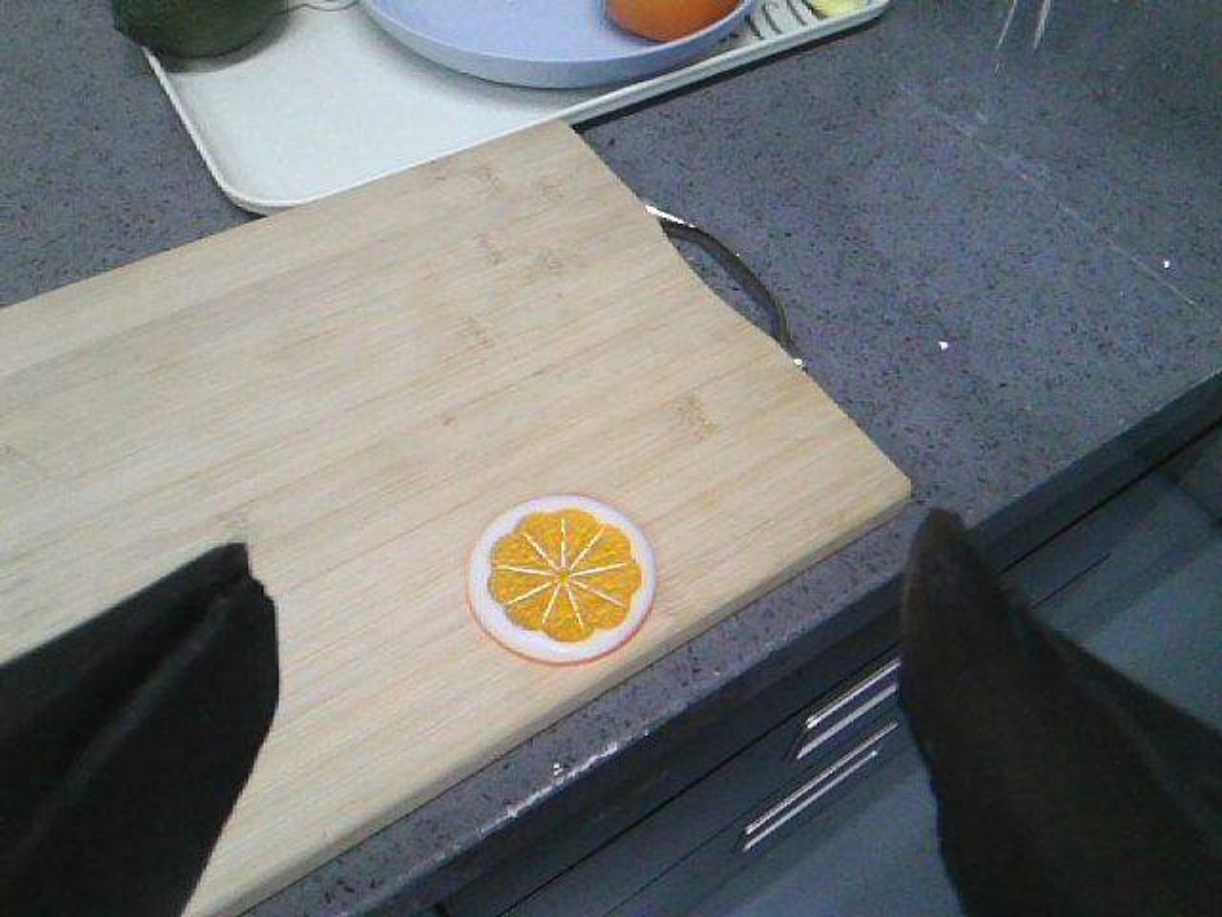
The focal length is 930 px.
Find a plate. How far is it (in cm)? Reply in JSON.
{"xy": [524, 33], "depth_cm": 49.7}
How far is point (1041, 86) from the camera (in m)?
0.487
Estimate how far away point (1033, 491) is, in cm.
33.7
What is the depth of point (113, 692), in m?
0.078
